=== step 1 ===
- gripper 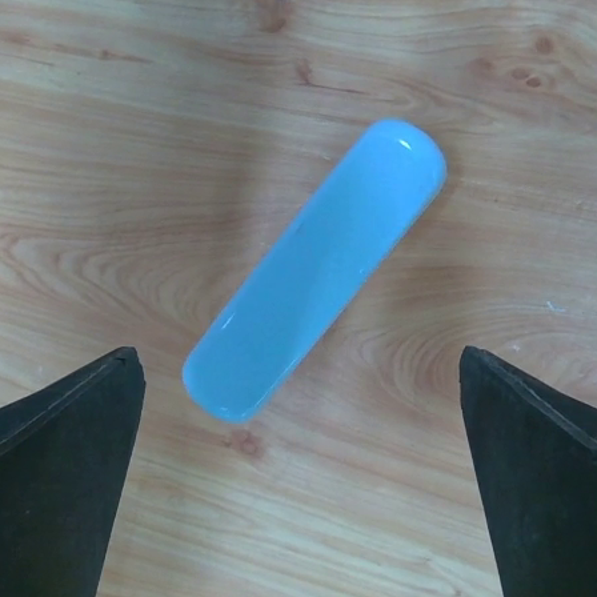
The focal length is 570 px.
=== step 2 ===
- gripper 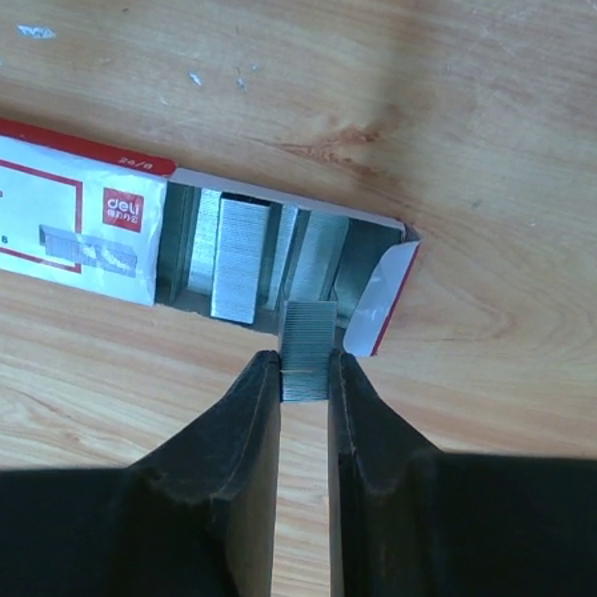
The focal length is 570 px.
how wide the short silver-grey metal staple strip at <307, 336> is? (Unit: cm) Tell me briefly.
Probably around 1.2cm.
